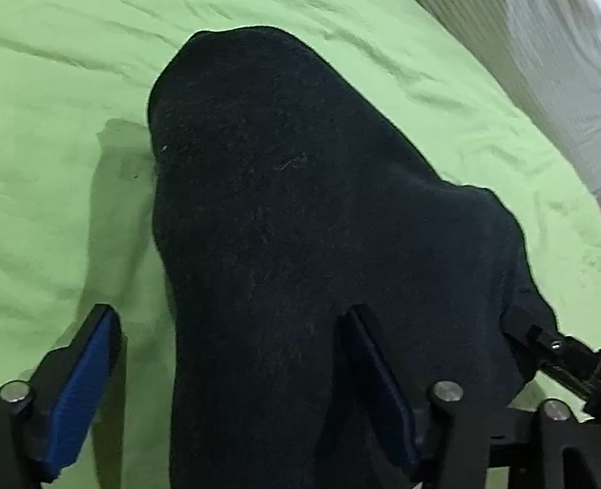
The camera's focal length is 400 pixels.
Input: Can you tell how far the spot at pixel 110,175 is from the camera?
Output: 5.7 inches
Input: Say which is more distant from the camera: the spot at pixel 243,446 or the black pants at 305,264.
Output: the black pants at 305,264
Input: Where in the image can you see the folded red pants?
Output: no folded red pants in this image
